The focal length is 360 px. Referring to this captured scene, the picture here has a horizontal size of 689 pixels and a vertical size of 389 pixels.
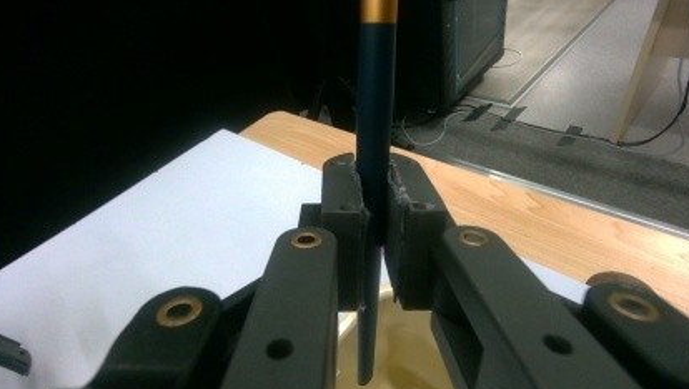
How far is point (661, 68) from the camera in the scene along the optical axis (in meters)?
1.48

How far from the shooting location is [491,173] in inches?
55.72

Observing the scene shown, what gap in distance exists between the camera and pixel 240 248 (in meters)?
0.38

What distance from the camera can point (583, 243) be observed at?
1.090ft

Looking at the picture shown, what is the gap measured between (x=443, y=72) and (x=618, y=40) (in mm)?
1181

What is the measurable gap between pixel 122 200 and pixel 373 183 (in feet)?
1.67

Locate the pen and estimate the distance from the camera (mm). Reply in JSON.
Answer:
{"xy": [373, 122], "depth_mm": 94}

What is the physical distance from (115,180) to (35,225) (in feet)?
0.65

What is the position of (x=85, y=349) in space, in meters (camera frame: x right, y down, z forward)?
(-0.239, 0.144, 0.328)

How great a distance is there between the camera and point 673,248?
313mm

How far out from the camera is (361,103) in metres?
0.09

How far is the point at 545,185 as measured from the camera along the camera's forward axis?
51.91 inches

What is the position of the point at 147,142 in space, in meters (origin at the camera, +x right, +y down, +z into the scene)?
(-0.551, -0.146, 1.000)

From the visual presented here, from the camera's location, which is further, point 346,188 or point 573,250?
point 573,250

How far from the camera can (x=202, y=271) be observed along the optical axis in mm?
368

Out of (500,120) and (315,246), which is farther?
(500,120)

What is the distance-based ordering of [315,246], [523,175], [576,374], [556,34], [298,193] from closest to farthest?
1. [576,374]
2. [315,246]
3. [298,193]
4. [523,175]
5. [556,34]

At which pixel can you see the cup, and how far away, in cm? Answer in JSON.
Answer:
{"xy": [406, 371], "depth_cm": 24.4}
